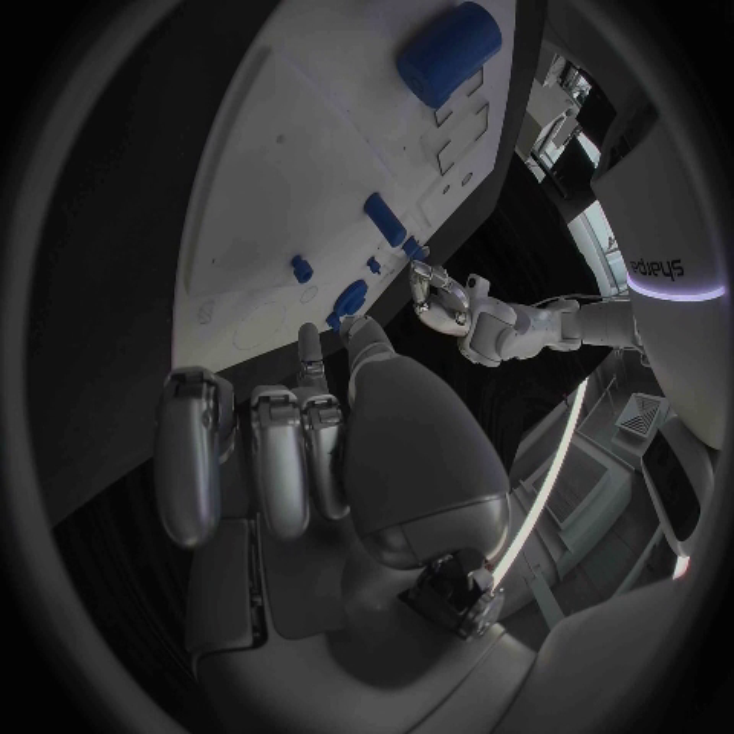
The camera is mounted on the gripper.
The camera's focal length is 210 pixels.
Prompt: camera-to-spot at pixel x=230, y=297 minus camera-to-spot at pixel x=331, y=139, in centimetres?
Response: 4.9 cm.

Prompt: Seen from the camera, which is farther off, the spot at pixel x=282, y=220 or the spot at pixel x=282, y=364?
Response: The spot at pixel x=282, y=364.

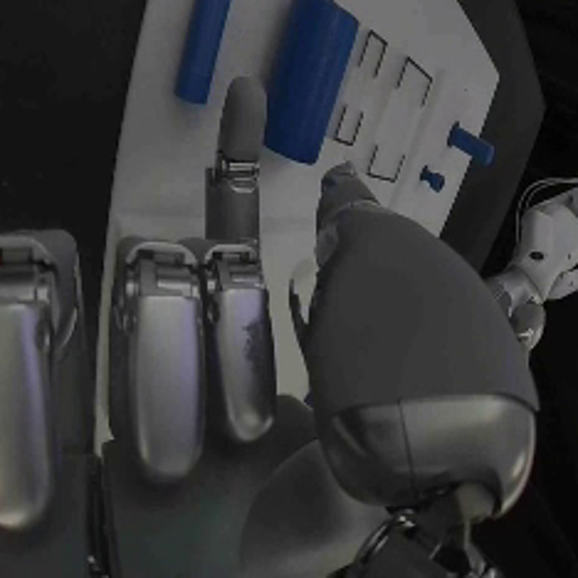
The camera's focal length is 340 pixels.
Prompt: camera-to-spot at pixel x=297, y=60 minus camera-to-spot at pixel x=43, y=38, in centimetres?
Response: 4.3 cm.

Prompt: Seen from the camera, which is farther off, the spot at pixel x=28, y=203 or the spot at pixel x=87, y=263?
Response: The spot at pixel x=87, y=263.

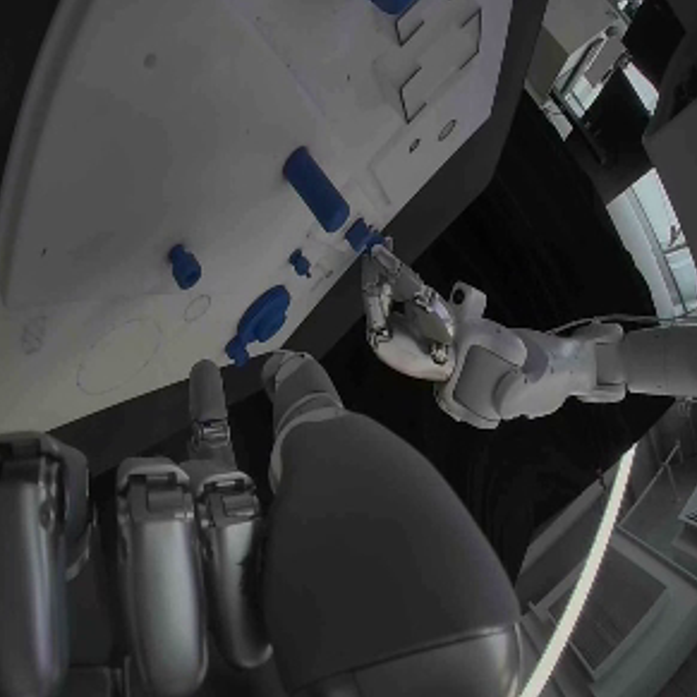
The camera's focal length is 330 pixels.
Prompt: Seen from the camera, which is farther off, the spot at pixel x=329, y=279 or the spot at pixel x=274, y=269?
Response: The spot at pixel x=329, y=279.

